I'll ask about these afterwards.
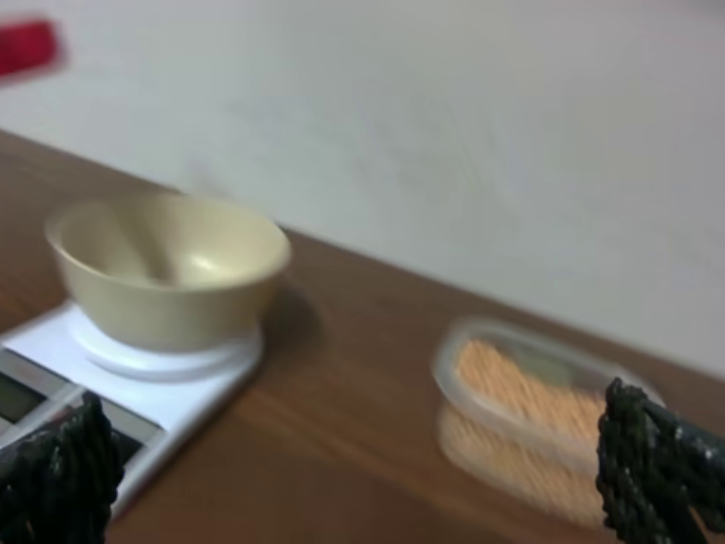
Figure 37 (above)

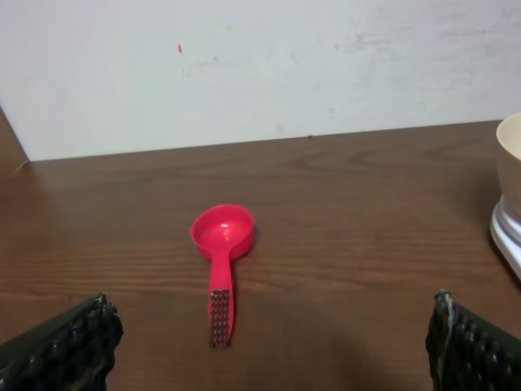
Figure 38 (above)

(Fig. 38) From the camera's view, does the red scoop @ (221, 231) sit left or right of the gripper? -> left
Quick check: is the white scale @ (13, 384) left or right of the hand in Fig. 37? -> left
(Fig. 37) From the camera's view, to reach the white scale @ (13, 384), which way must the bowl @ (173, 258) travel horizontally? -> left
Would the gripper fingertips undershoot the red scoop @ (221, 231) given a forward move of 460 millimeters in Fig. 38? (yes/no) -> no
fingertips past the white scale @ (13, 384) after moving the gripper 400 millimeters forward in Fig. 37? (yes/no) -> yes
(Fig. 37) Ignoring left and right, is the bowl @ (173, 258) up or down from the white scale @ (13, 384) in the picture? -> up
